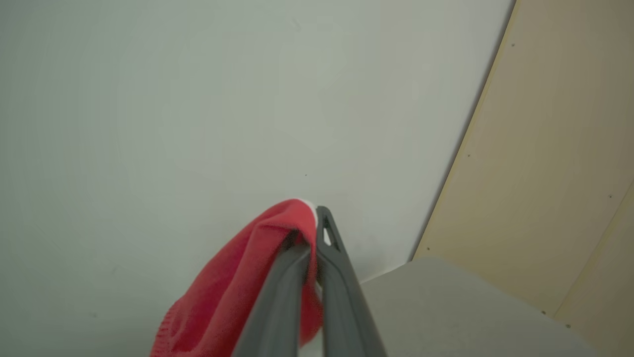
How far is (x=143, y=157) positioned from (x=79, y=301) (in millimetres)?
264

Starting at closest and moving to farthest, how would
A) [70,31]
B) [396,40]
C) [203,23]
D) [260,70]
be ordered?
[70,31]
[203,23]
[260,70]
[396,40]

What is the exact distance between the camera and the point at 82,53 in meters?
0.278

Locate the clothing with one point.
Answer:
(233, 302)

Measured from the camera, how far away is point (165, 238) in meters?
0.418

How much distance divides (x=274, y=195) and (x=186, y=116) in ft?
0.698

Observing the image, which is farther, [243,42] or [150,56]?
[243,42]

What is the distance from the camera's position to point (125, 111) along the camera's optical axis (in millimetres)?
324

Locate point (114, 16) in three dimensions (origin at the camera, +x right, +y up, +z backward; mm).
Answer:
(-247, 220, -279)

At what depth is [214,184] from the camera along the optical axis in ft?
1.419

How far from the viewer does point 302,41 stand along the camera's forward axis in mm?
424

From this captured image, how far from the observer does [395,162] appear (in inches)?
26.34

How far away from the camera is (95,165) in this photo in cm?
32.6

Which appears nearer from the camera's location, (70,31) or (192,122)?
(70,31)

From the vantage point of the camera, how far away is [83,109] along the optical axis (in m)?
0.298

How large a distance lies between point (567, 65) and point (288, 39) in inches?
29.09

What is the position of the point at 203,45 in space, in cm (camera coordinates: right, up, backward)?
(-16.4, 22.0, -34.6)

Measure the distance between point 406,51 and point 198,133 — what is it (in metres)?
0.495
